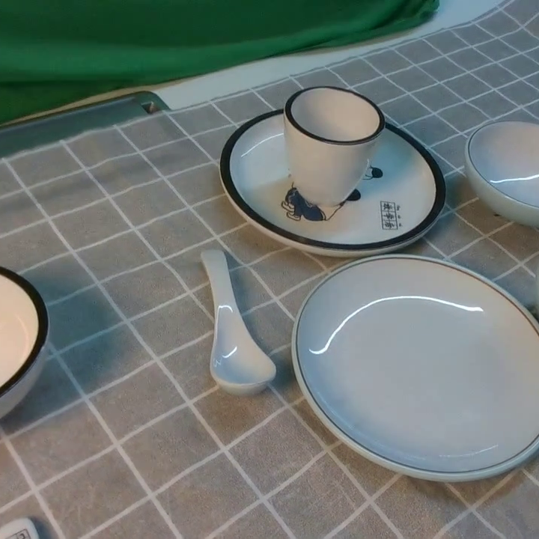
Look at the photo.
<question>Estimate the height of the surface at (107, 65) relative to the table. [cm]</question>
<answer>Around 3.1 centimetres</answer>
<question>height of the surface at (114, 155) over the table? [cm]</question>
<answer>Around 0.0 centimetres</answer>
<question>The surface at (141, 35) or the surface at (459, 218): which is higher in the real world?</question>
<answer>The surface at (141, 35)</answer>
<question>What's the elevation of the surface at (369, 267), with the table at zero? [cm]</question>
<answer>Around 1.7 centimetres</answer>
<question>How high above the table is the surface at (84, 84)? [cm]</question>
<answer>Around 1.7 centimetres</answer>
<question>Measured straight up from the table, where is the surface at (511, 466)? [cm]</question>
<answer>Around 1.8 centimetres</answer>
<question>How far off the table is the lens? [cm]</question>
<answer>Around 37.2 centimetres</answer>
